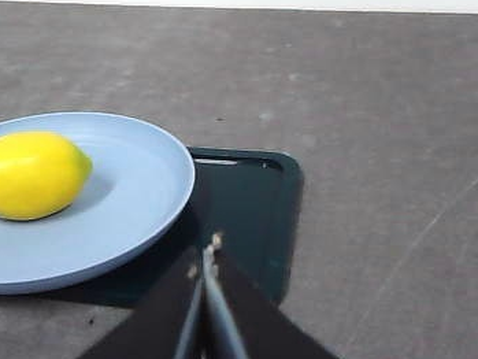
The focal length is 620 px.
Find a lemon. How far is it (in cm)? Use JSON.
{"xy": [26, 174], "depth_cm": 37.6}
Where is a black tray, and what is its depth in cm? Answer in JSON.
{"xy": [245, 191], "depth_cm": 43.2}
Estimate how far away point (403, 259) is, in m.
0.374
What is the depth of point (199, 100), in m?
0.569
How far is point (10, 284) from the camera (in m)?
0.321
